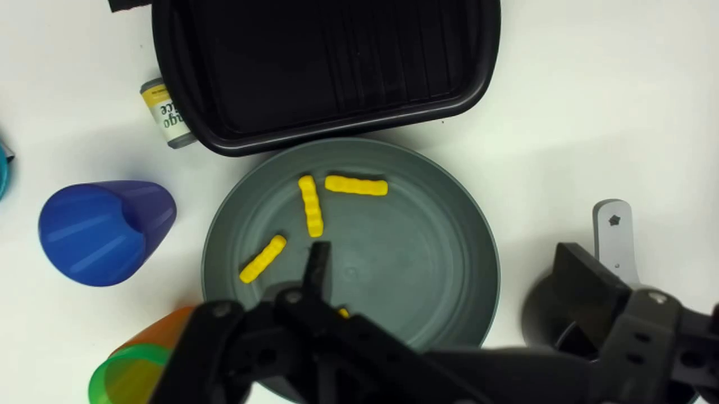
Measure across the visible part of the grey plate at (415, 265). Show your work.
True span ≈ 23.2 cm
Edge pixels: (223, 204), (498, 269)
Span in the image = sqrt((498 - 223)^2 + (269 - 204)^2) = 283 px
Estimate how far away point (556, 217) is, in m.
0.36
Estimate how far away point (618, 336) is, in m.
0.09
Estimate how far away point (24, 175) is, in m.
0.37
